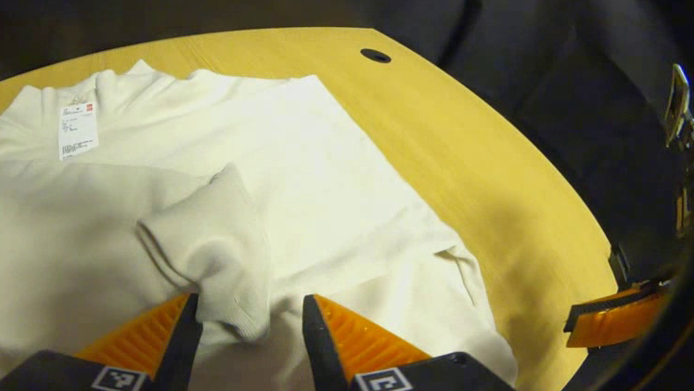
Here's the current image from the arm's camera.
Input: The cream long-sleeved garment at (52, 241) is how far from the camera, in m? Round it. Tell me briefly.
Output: It's roughly 0.12m from the lens.
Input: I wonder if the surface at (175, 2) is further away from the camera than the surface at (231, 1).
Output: nope
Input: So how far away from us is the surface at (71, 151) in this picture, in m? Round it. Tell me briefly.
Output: 0.16m from the camera.
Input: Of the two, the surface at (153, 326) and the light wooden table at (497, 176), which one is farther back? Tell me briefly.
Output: The light wooden table at (497, 176) is the more distant one.
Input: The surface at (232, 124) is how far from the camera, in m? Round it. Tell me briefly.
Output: 0.23m.
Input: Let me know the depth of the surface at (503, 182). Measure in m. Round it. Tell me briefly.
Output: I'd estimate 0.32m.
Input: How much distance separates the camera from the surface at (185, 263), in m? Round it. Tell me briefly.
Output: Close to 0.15m.
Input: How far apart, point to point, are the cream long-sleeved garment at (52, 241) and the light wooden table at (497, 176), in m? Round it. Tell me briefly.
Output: About 0.43m, straight-line.
